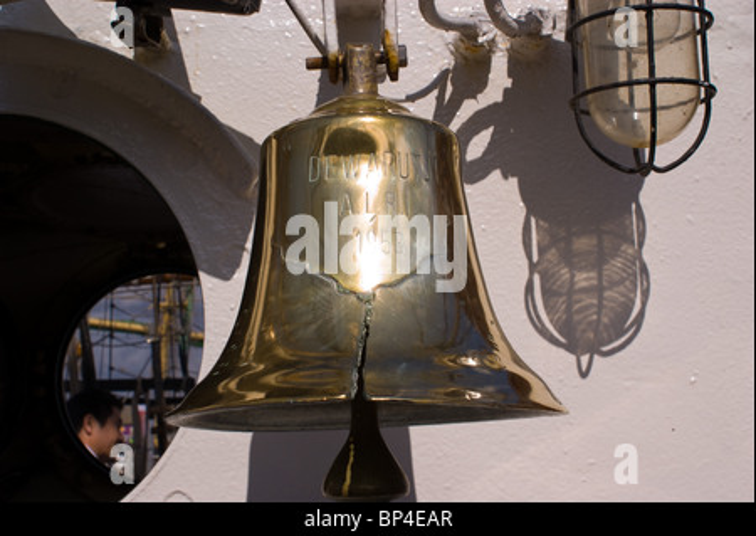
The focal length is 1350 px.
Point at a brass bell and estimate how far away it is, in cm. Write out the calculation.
Location: (363, 291)
Opposite edges: (363, 46), (363, 496)
Apparent size = 496 − 46 = 450 px
Physical size ≈ 40.0 cm
Depth = focal length × physical size ÷ apparent size = 1350 × 40.0 ÷ 450 = 120.0 cm
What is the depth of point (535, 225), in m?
1.544
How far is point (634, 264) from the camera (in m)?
1.527
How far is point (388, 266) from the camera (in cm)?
118.4
